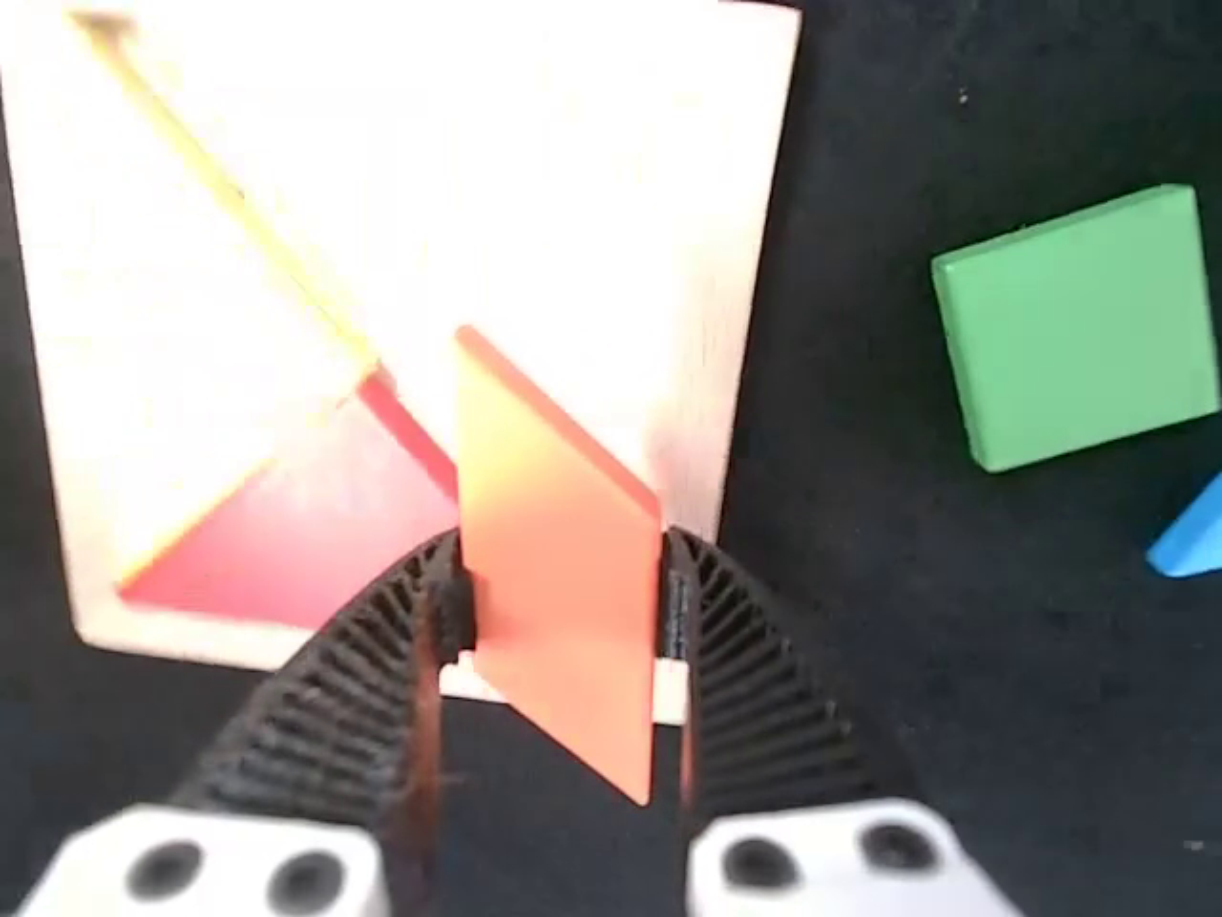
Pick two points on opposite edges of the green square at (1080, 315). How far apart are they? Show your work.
Actual span ≈ 3.8 cm
Edges: (1054, 218), (1115, 441)
Apparent span = √((1115 - 1054)² + (441 - 218)²) = 231 px
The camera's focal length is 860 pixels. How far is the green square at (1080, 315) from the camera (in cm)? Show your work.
Distance from the camera = focal length · actual span / apparent span = 860 · 3.8 / 231 = 14.1 cm
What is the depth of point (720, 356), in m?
0.146
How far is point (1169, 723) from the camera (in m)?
0.164
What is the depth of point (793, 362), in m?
0.149
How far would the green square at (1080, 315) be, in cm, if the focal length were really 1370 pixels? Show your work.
Distance from the camera = focal length · actual span / apparent span = 1370 · 3.8 / 231 = 22.5 cm
